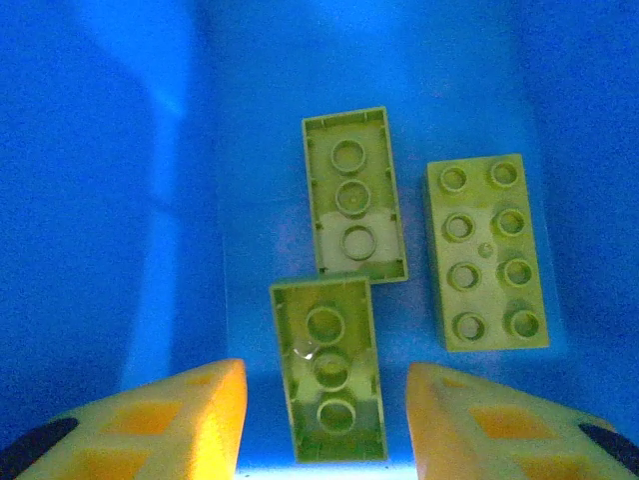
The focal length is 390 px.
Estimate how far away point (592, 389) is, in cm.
12.0
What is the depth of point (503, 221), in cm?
12.8
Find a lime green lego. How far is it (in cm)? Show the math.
Pixel: (357, 237)
Endpoints: (311, 204), (396, 193)
Size in the image = √((396 - 311)² + (204 - 193)²) = 86 px
Physical size ≈ 3.1 cm
Depth = focal length × physical size / size in the image = 390 × 3.1 / 86 = 14.1 cm
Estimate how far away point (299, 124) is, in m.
0.160
